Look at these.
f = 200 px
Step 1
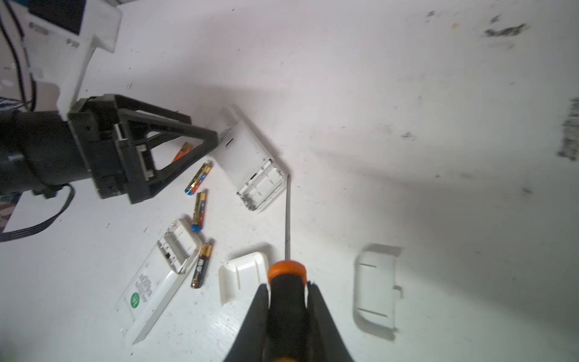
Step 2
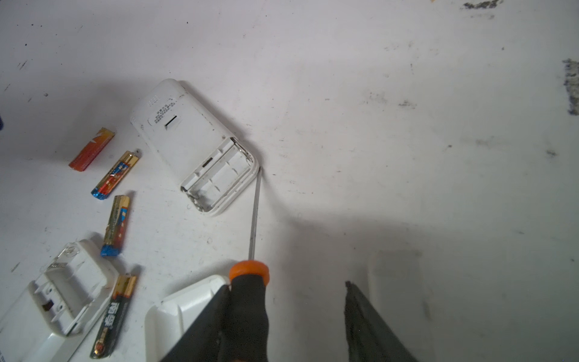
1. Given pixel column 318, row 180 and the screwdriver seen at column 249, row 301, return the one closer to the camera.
The screwdriver seen at column 249, row 301.
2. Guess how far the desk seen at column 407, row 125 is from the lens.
145 mm.
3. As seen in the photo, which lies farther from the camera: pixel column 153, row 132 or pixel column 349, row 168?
Pixel column 153, row 132.
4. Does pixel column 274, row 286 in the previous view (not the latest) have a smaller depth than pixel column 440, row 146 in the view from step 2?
Yes.
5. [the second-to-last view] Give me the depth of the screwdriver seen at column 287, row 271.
88 mm.
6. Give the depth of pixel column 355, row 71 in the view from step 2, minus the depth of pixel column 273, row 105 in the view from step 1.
-78 mm.
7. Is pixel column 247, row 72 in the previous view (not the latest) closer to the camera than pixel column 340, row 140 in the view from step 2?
No.
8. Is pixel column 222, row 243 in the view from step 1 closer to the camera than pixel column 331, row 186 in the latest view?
No.
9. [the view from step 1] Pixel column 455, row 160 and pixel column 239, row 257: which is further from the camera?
Pixel column 239, row 257.
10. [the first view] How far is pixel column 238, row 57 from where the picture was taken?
295 mm.
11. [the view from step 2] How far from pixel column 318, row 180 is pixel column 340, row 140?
34 mm.
